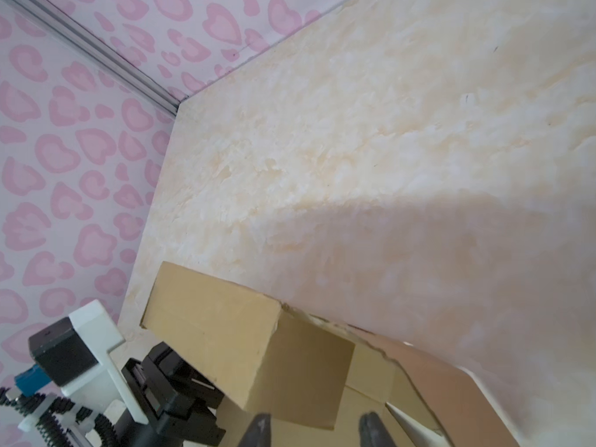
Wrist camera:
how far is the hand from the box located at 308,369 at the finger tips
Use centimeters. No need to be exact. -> ~6 centimeters
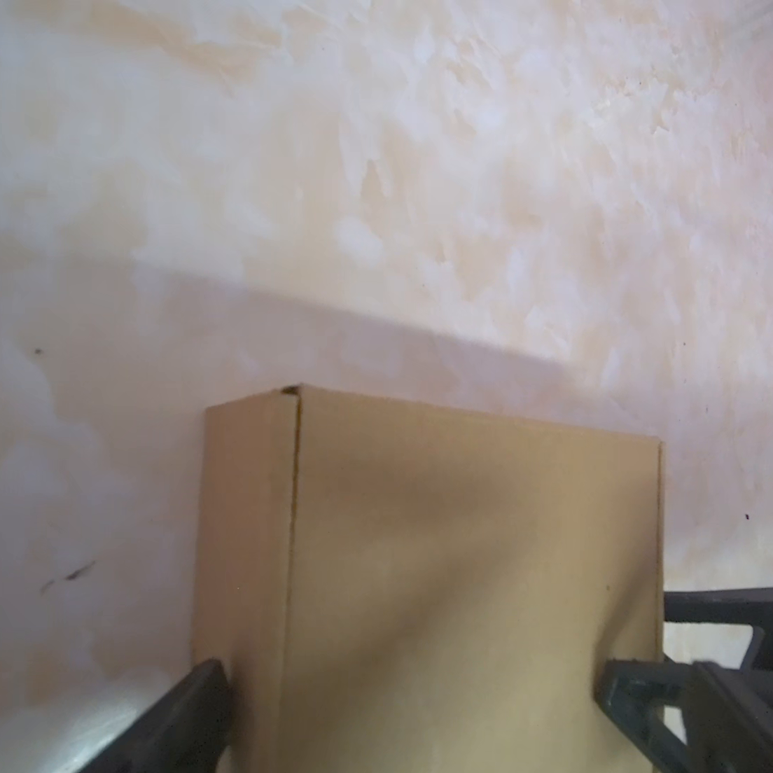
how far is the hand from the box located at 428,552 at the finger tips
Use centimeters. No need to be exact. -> ~3 centimeters
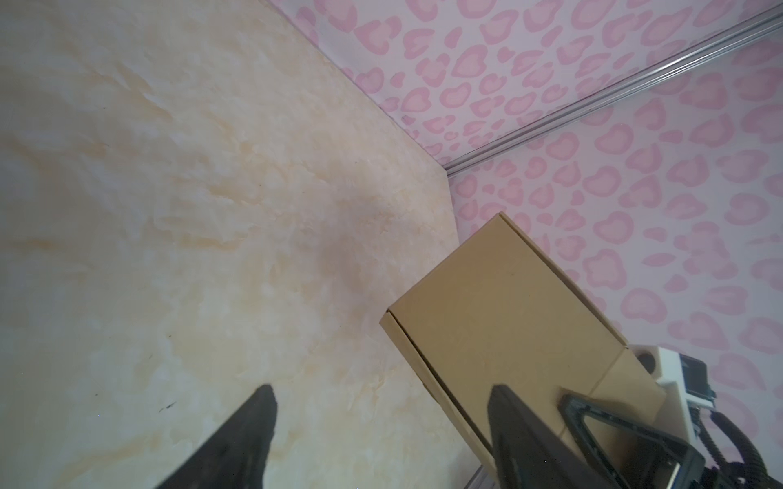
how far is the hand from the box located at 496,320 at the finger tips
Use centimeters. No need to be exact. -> ~16 centimeters
